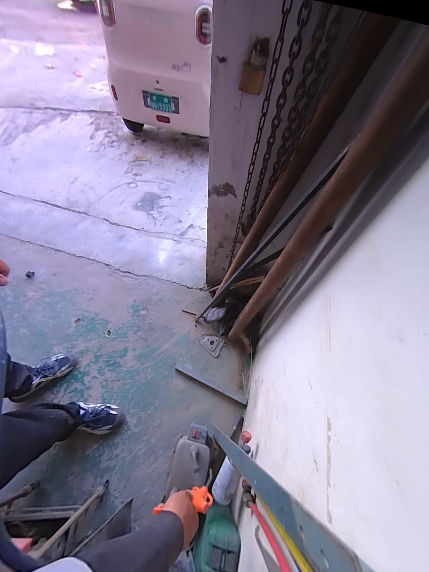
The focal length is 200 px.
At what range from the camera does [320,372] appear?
414 mm

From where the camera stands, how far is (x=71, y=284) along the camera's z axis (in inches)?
48.40

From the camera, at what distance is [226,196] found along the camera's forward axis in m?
0.705

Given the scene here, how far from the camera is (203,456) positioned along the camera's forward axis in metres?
0.726

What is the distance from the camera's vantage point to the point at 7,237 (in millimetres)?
1350

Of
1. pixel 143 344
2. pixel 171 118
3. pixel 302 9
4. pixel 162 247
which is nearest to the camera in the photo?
pixel 302 9

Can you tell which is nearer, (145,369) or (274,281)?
(274,281)

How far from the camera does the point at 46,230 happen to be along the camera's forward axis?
57.44 inches

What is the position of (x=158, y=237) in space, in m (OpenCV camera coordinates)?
(-0.406, -0.351, 1.485)

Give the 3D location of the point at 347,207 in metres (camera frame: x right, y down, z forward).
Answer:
(0.305, -0.180, 0.465)

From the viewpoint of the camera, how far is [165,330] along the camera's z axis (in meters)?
1.126

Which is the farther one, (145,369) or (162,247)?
(162,247)

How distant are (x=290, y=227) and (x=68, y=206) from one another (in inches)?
65.19

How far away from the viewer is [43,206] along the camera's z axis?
60.26 inches

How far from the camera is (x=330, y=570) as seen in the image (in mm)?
193

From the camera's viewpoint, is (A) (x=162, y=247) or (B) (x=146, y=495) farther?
(A) (x=162, y=247)

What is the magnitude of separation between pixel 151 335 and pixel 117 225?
90.9 centimetres

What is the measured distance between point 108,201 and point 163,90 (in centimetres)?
102.5

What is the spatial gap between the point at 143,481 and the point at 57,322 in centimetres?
86.6

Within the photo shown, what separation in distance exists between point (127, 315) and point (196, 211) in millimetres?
1007

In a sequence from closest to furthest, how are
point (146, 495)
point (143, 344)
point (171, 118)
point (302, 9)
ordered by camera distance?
1. point (302, 9)
2. point (146, 495)
3. point (143, 344)
4. point (171, 118)

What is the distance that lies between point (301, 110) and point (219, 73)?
196 millimetres

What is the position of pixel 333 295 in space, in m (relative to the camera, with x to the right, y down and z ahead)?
(0.258, 0.022, 0.438)
